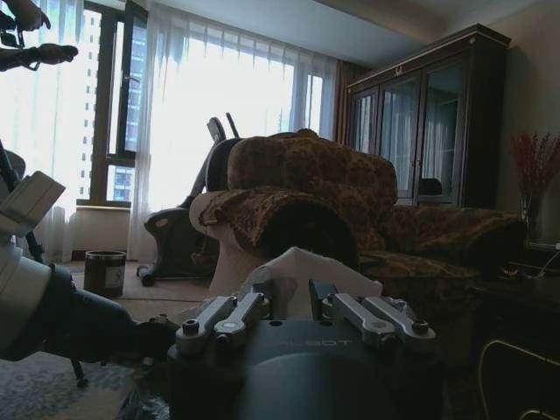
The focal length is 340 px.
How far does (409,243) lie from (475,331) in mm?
439

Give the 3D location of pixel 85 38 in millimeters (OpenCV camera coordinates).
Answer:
(-1627, -1493, 2908)

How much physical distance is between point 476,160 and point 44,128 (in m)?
3.452

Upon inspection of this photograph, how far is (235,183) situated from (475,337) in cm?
113.7

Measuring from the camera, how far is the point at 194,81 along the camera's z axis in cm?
327.6

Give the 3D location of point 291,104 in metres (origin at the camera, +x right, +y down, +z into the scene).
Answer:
(0.184, -1.192, 3.765)

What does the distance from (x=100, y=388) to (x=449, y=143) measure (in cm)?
279.0

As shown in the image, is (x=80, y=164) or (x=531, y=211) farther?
(x=80, y=164)

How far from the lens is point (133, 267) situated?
9.519ft

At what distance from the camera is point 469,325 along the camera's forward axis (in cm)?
131.1

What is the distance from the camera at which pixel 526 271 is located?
5.690 feet

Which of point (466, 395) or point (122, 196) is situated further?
point (122, 196)

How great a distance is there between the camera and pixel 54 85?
2790 mm

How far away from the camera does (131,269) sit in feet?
9.083

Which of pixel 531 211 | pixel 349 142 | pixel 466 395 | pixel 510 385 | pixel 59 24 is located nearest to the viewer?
pixel 510 385

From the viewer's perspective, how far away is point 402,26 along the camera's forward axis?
10.212ft

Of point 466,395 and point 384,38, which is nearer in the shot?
point 466,395

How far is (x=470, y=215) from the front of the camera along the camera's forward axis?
143.5 centimetres

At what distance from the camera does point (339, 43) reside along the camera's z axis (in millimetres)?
3488

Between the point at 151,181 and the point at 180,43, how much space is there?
1.329 m

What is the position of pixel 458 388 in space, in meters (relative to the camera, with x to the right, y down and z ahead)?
(0.670, 0.643, 1.239)

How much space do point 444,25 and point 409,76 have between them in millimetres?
701

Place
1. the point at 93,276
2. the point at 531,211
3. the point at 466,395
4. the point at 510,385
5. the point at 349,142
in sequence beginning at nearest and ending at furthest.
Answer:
the point at 510,385 → the point at 466,395 → the point at 93,276 → the point at 531,211 → the point at 349,142
